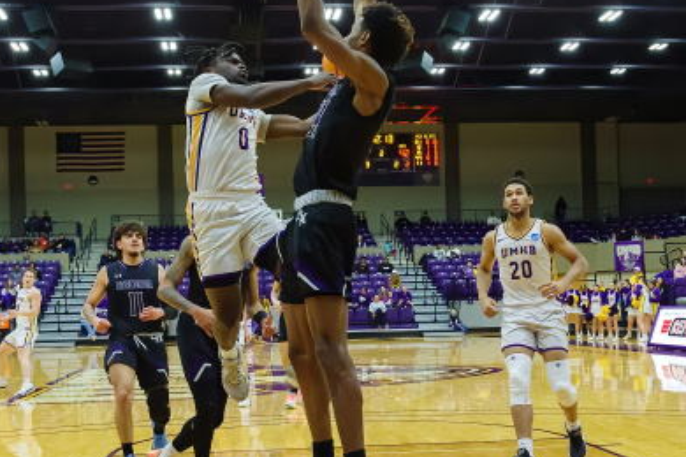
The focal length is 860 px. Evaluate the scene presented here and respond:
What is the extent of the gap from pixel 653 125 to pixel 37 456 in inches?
1347

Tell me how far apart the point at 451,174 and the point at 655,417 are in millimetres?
26949

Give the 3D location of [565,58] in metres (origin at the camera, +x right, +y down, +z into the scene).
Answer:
(7.32, -5.58, 28.25)

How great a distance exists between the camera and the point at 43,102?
3022 centimetres

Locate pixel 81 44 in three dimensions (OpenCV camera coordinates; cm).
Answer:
(-772, -543, 2539)

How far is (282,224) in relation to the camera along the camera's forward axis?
15.0 feet

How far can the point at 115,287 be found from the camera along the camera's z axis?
6.11 meters

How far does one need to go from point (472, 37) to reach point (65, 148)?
59.1 ft

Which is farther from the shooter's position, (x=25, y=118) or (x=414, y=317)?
(x=25, y=118)

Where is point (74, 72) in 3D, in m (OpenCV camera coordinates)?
(-8.15, -4.73, 26.10)

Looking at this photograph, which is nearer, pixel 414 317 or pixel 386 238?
pixel 414 317

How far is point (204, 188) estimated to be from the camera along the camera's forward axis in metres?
4.40

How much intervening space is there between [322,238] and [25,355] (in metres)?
9.97

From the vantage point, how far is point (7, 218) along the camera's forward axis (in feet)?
111

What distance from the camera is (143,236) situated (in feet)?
20.7

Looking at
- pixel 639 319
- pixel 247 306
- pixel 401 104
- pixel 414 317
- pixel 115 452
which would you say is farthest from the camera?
pixel 401 104

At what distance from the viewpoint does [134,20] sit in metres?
24.6

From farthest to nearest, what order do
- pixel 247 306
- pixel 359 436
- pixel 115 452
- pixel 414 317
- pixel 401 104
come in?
pixel 401 104, pixel 414 317, pixel 115 452, pixel 247 306, pixel 359 436

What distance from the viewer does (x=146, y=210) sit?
1355 inches

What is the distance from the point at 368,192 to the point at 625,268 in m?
10.4

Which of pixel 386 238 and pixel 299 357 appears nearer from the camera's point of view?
pixel 299 357

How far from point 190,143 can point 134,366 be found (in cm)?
211

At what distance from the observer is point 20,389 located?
12533mm
